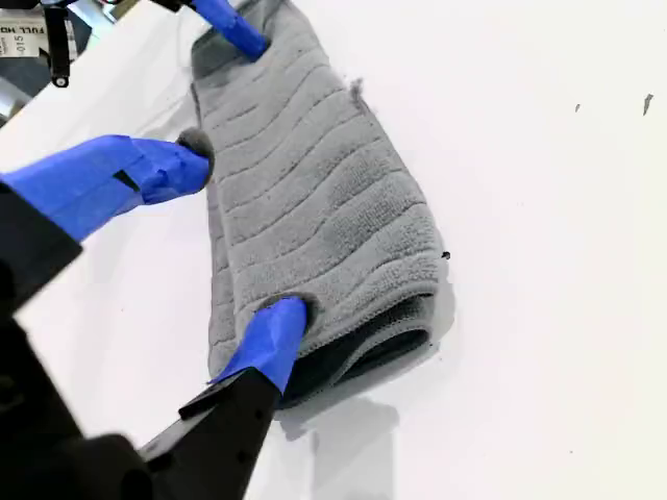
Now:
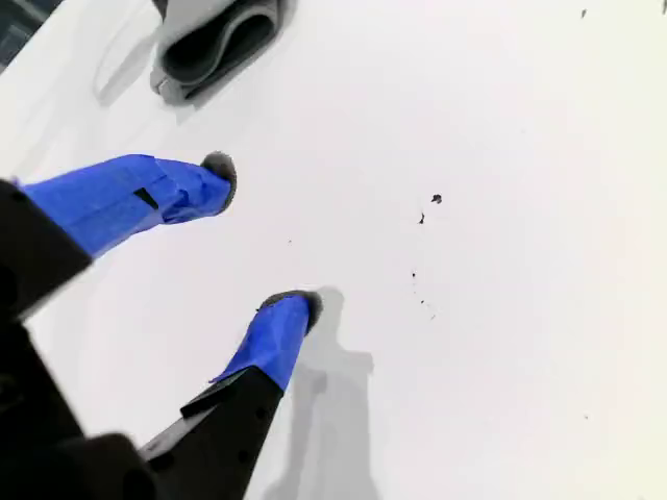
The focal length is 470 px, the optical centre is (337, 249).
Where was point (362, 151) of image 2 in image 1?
hidden
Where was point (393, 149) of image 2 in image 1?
hidden
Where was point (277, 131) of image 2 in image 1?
hidden
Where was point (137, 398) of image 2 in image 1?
[158, 416]
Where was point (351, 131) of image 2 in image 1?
hidden
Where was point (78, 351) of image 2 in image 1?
[99, 370]
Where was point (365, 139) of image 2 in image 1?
hidden
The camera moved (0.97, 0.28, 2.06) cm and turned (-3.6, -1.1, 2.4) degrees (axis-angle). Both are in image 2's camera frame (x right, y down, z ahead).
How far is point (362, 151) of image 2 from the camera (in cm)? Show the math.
Same point in image 1: hidden, so can't triangulate
Depth ≈ 16.6 cm
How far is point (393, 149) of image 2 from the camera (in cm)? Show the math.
Same point in image 1: hidden, so can't triangulate
Depth ≈ 15.8 cm
